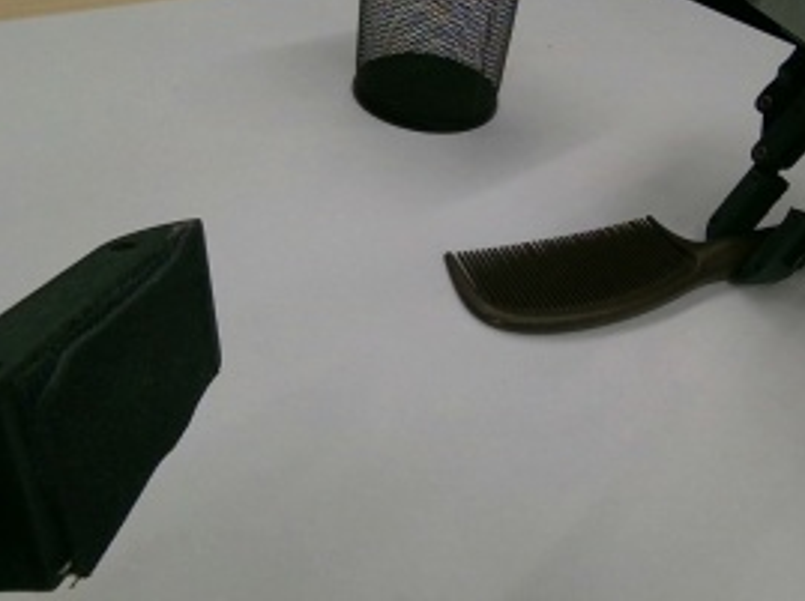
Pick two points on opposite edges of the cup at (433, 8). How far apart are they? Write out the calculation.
Physical span ≈ 7.7 cm
Edge pixels: (361, 7), (517, 10)
Apparent span = √((517 - 361)² + (10 - 7)²) = 156 px
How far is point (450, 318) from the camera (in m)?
0.25
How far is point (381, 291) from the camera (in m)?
0.25
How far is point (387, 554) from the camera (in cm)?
17.6
